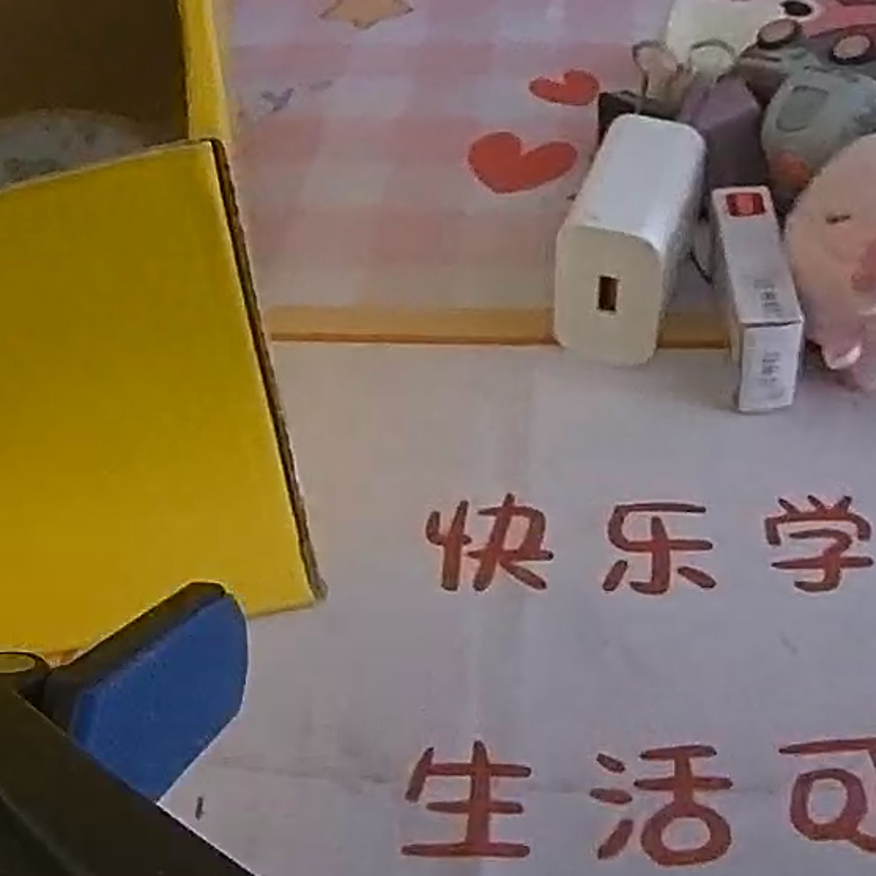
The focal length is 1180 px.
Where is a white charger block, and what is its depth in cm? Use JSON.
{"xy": [619, 243], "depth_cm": 27.9}
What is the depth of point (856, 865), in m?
0.203
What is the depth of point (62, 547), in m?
0.206
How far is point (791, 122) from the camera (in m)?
0.315
